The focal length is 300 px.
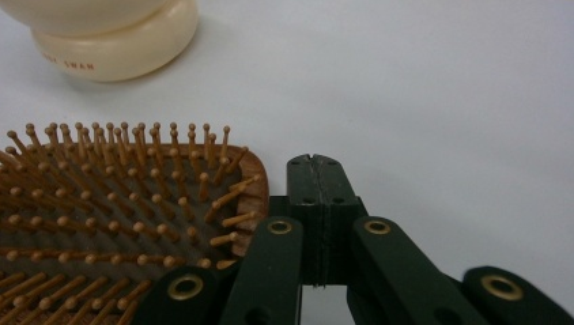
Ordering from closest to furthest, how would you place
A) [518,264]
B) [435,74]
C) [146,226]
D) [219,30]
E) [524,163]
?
1. [146,226]
2. [518,264]
3. [524,163]
4. [435,74]
5. [219,30]

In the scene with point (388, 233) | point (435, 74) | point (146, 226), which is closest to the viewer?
point (388, 233)

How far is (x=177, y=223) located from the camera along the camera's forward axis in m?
0.091

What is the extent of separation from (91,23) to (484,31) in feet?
0.791

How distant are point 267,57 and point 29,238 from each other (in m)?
0.155

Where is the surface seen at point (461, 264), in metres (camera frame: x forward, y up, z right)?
(0.120, -0.042, 0.072)

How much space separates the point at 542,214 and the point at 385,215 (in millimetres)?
68

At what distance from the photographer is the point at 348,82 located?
17.9 cm

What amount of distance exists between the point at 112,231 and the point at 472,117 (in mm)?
176

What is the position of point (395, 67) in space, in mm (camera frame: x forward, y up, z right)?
(184, 60, 68)

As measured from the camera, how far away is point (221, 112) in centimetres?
17.1

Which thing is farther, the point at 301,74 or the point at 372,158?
the point at 301,74

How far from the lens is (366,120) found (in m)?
0.163

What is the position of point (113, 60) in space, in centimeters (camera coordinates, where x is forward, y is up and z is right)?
(16.8, 5.9, -9.9)

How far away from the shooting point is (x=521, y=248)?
0.403ft

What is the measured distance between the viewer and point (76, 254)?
0.275ft

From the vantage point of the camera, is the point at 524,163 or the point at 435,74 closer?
the point at 524,163

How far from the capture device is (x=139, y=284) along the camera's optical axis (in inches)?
3.21

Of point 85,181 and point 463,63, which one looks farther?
point 463,63

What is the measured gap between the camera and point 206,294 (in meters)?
0.051

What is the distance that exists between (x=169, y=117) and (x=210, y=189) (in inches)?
3.50

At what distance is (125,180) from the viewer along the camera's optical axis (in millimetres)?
97

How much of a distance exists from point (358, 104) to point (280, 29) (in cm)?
8.7
